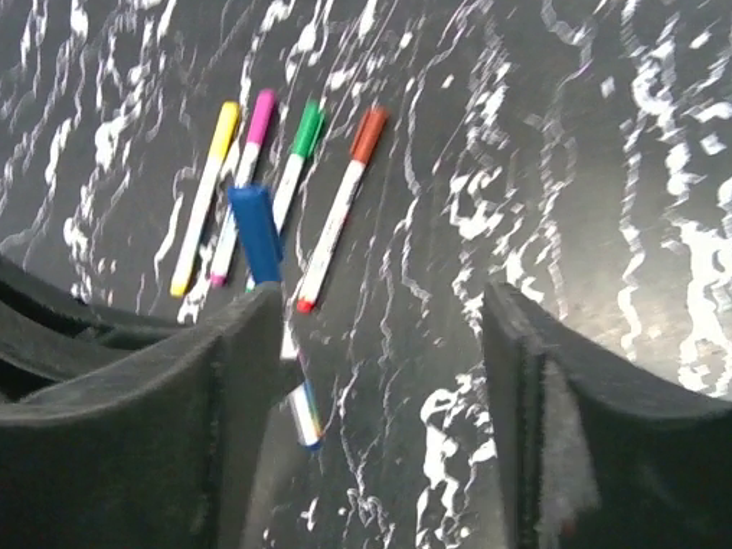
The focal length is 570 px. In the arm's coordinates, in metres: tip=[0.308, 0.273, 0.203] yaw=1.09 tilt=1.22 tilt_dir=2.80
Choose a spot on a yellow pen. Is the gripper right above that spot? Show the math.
Yellow pen: pixel (208, 188)
Where the gripper would land: (507, 355)
Error right in the picture ≈ -0.205 m
Error up in the picture ≈ 0.123 m
Picture right, in the arm's axes = (cos(yaw), sin(yaw)) = (cos(1.09), sin(1.09)) = (0.462, 0.887)
Picture up, in the arm's axes = (-sin(yaw), cos(yaw)) = (-0.887, 0.462)
Move = error right · picture right + error up · picture up = -0.205 · (0.462, 0.887) + 0.123 · (-0.887, 0.462) = (-0.204, -0.125) m
Target = tip + move = (0.308, 0.273) + (-0.204, -0.125) = (0.104, 0.148) m
Length of the move = √((-0.204)² + (-0.125)²) = 0.239 m
Lined up (within 0.02 m)? 0.239 ≥ 0.02, so no
